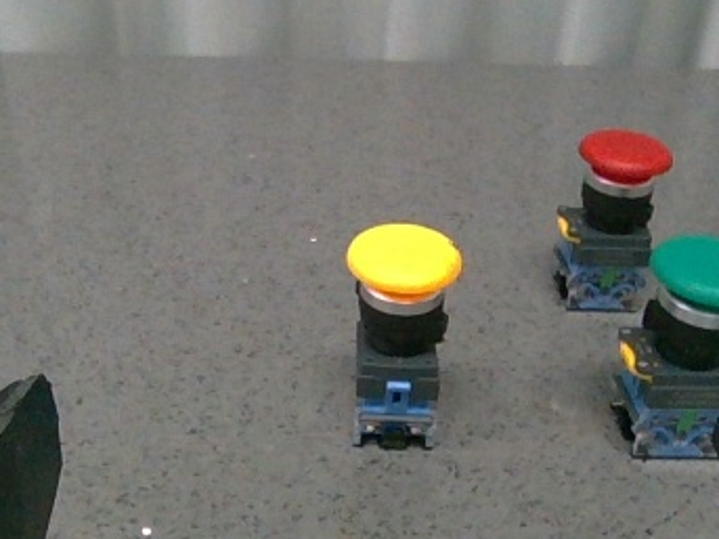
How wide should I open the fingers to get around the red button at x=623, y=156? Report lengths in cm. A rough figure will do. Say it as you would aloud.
four centimetres
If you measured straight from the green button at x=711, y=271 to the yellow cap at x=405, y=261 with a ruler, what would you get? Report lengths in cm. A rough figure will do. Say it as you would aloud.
ten centimetres
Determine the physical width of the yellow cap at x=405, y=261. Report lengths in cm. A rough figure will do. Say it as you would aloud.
four centimetres
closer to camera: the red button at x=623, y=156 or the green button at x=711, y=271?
the green button
